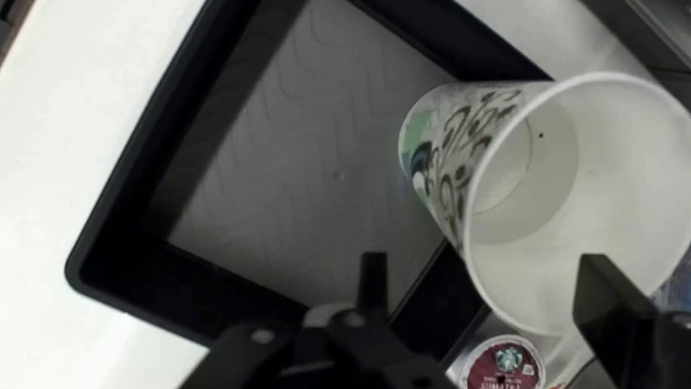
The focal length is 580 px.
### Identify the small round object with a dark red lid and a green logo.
It is a Starbucks coffee pod.

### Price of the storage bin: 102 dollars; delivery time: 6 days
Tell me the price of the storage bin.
The storage bin costs 102 dollars.

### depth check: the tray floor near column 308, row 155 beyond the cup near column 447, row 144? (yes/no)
Yes.

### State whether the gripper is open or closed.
The gripper is open.

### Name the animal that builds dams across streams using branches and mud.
The beaver

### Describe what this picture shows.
A patterned paper cup lies tilted over the edge of a black tray with a gray bottom, with a Starbucks coffee pod nearby and dark gripper fingers at the bottom of the view.

